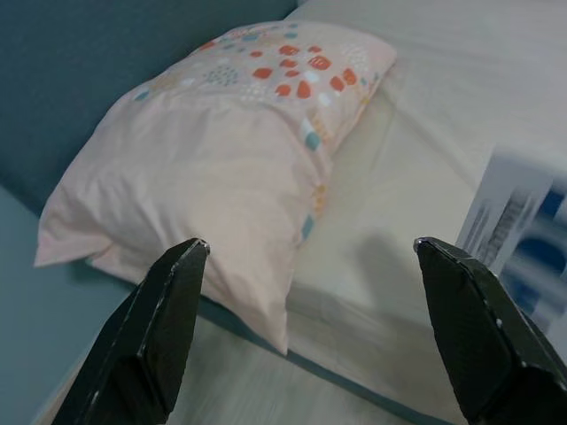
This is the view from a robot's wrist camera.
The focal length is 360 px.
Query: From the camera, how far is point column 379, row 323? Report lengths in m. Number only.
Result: 0.453
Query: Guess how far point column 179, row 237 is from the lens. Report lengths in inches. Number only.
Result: 16.9
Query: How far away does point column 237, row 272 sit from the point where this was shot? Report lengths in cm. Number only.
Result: 41.2
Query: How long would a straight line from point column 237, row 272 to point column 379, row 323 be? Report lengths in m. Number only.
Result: 0.191
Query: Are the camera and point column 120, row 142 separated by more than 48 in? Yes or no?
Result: No.
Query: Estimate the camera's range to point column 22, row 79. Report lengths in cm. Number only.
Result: 45.2
